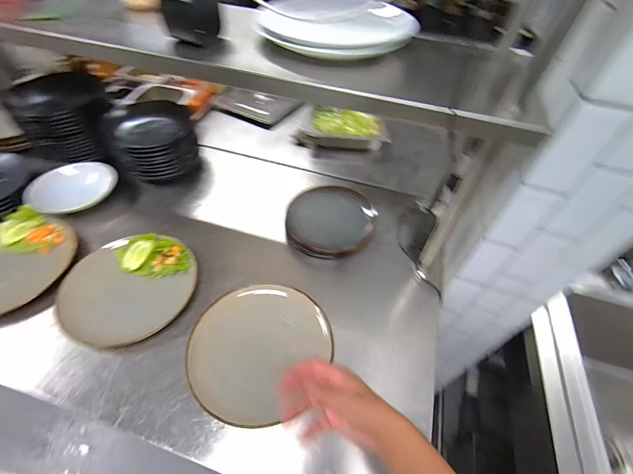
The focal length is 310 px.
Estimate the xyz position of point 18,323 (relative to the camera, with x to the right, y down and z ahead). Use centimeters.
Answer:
(-57.4, 16.7, 59.1)

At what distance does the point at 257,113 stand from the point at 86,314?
865 millimetres

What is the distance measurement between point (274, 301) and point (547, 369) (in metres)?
0.548

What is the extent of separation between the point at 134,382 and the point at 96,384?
0.060 m

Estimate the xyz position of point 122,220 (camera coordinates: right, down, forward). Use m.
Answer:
(-0.505, -0.044, 0.798)

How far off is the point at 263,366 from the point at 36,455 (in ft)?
3.958

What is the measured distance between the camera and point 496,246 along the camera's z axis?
54.2 centimetres

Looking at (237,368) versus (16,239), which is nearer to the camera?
(237,368)

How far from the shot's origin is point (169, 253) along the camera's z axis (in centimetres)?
68.5

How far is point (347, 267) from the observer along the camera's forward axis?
28.74 inches

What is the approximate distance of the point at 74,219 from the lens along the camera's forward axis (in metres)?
0.749

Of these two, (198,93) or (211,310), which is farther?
(198,93)

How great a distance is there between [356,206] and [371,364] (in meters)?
0.372

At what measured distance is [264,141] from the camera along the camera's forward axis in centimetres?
105.5

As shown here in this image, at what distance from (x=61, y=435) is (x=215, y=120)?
1.311 meters

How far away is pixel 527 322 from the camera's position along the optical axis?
656mm

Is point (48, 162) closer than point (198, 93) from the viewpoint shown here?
Yes

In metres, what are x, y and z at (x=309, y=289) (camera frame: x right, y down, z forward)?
(-0.016, 0.119, 0.700)

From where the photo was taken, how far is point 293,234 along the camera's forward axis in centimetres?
75.8

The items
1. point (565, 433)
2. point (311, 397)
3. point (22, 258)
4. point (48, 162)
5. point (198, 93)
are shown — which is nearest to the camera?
point (311, 397)

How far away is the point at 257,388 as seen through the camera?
546mm

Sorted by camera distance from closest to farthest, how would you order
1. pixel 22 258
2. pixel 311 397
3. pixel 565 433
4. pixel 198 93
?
pixel 311 397
pixel 565 433
pixel 22 258
pixel 198 93

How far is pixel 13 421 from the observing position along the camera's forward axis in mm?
1162
